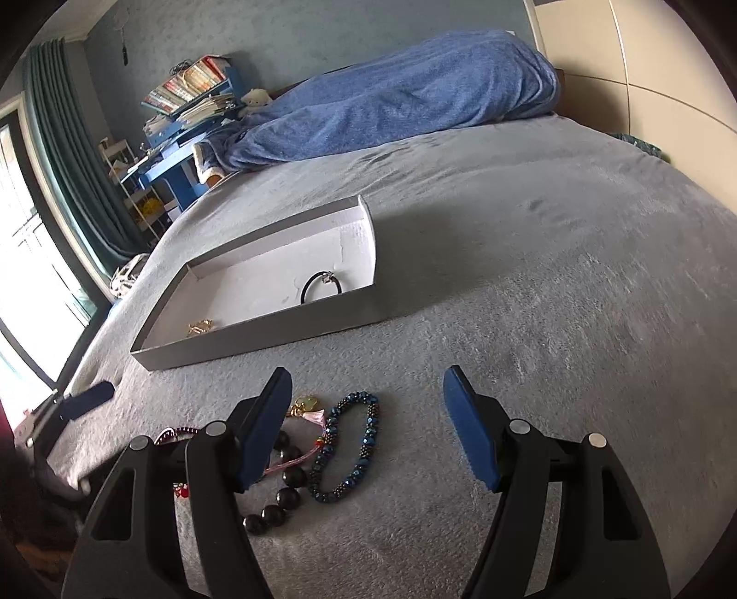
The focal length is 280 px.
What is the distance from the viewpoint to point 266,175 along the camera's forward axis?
2.768 ft

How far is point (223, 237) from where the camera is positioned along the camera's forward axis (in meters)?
0.514

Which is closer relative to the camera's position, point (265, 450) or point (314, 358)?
point (265, 450)

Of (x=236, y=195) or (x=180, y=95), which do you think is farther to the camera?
(x=180, y=95)

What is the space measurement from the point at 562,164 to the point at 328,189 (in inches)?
17.53

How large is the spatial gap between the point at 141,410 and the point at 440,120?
0.985 m

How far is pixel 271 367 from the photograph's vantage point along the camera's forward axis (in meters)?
0.219

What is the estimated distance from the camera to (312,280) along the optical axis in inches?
11.22

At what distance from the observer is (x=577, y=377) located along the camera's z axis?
0.135 metres

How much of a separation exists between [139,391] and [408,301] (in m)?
0.320

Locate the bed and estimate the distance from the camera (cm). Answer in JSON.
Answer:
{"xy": [552, 277], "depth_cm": 20.0}

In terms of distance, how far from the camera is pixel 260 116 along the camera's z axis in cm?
104.3

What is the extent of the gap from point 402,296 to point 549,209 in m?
0.219

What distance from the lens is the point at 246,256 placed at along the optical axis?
0.379m

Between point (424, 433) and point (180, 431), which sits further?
point (180, 431)

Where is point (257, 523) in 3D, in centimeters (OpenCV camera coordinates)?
(-6.2, 12.8, 11.8)

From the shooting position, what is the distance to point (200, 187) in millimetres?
1654

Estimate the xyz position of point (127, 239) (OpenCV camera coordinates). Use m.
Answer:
(-1.732, -0.455, 1.484)
